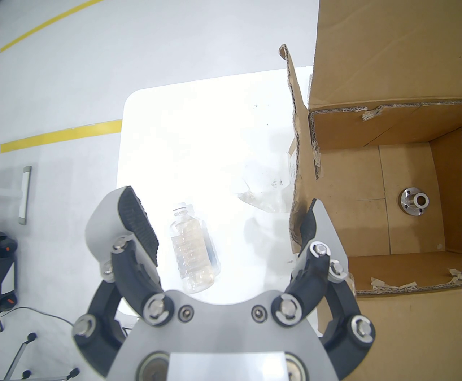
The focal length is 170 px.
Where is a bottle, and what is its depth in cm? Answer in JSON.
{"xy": [196, 271], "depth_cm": 35.0}
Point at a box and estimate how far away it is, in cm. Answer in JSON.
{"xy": [379, 128], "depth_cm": 27.2}
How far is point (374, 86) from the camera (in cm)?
19.8
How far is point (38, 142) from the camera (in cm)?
135.8
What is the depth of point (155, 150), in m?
0.443
